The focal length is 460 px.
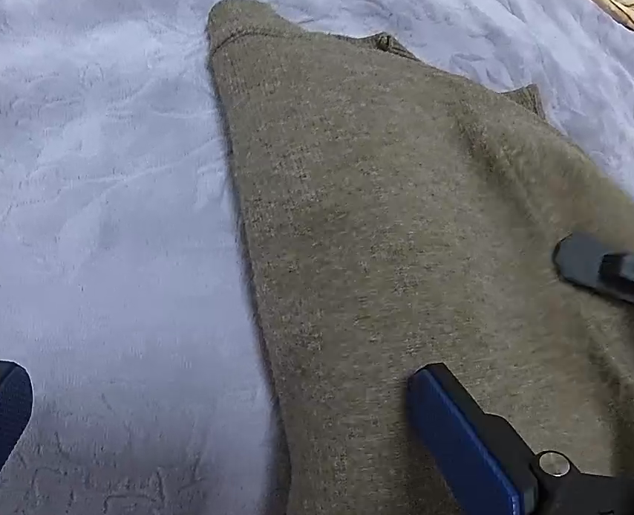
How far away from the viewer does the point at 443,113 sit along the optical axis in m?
0.184

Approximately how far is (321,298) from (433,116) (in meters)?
0.093

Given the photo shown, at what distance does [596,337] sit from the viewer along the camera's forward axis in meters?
0.165

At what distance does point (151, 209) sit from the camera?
0.160 meters

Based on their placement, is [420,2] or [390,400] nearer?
[390,400]

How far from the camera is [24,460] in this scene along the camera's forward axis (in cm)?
11.7

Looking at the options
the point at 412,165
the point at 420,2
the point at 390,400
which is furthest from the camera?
the point at 420,2

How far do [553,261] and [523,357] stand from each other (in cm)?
4.6

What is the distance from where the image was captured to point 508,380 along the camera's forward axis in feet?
0.459

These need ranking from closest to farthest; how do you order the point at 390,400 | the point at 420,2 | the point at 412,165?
the point at 390,400, the point at 412,165, the point at 420,2

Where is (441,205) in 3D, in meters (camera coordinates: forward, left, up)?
(0.157, -0.044, 0.018)

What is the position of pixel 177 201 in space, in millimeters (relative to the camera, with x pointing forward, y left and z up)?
(165, 52, 21)

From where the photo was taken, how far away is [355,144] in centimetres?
15.8

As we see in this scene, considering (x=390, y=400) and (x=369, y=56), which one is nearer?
(x=390, y=400)

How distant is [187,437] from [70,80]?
148 mm

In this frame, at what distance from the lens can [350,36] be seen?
0.706 feet

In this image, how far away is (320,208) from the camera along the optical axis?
0.151m

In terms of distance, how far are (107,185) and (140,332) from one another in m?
0.057

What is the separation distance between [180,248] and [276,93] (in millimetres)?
69

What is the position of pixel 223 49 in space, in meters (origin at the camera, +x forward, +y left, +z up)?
(0.184, 0.038, 0.091)

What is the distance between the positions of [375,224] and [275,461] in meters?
0.087

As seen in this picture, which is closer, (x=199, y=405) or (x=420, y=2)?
(x=199, y=405)

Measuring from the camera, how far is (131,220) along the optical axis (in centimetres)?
15.6
